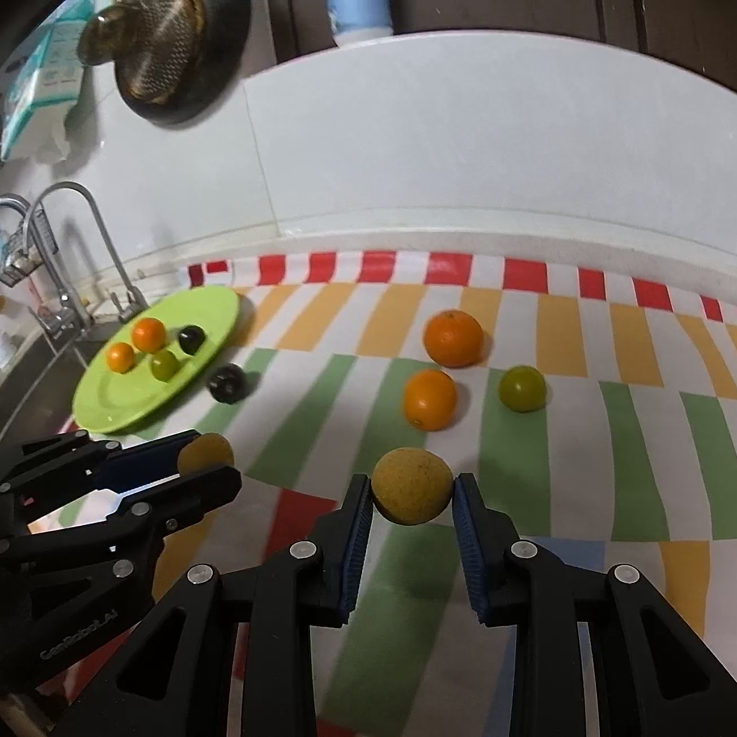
- Would the centre of the photo get closer to the green fruit @ (x=521, y=387) if the green fruit @ (x=521, y=387) were nudged slightly rightward?
- no
- Left or right: which direction should I push the green fruit @ (x=521, y=387) to close its gap with the photo's centre line?
- left
- So that the arms' paths don't cross, which object should the left-hand arm in the image handle, the dark fruit @ (x=229, y=382) or the yellow-brown round fruit @ (x=411, y=482)?
- the dark fruit
- If a gripper meant to grasp the leftmost of the yellow-brown round fruit @ (x=411, y=482) or the dark fruit @ (x=229, y=382) in the image slipped onto the other one, which did it end up grasping?
- the yellow-brown round fruit
- If the camera moved only as far as the green fruit @ (x=521, y=387) is away, would it still fall short of the yellow-brown round fruit @ (x=411, y=482)?
- no
